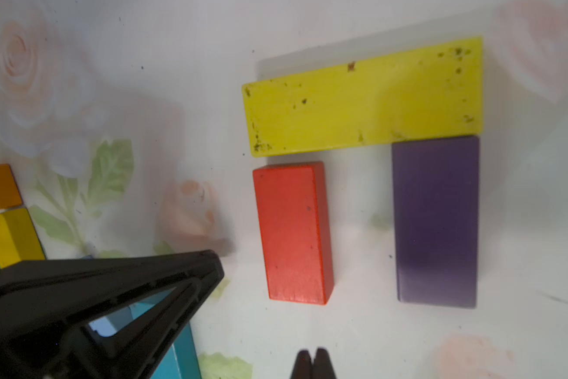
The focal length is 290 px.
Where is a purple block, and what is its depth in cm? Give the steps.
Pixel: (437, 220)
Endpoints: (436, 139), (436, 305)
Size in pixels = 305 - 139 = 166 px
Physical size ≈ 6.0 cm
Distance from the camera = focal length · physical size / size in pixels = 290 · 6.0 / 166 = 10.5 cm
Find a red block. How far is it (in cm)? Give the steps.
Pixel: (294, 231)
Endpoints: (288, 164), (300, 303)
Size in pixels = √((300 - 288)² + (303 - 164)²) = 140 px
Physical size ≈ 6.1 cm
Distance from the camera = focal length · physical size / size in pixels = 290 · 6.1 / 140 = 12.6 cm
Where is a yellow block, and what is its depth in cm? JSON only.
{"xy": [363, 96], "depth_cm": 10.9}
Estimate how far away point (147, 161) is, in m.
0.170
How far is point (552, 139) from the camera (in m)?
0.104
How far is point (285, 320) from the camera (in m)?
0.161
